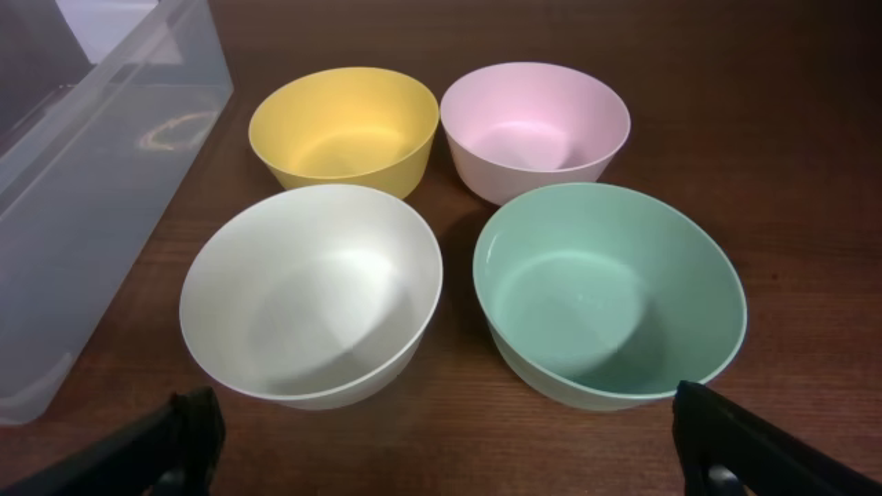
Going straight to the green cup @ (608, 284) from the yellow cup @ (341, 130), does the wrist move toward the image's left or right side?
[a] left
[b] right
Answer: b
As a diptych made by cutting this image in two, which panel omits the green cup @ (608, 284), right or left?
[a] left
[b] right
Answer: a
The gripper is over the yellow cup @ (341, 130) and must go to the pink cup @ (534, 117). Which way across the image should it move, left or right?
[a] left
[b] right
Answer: b
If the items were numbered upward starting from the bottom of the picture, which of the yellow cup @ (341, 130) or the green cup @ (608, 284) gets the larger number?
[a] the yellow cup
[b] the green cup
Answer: a
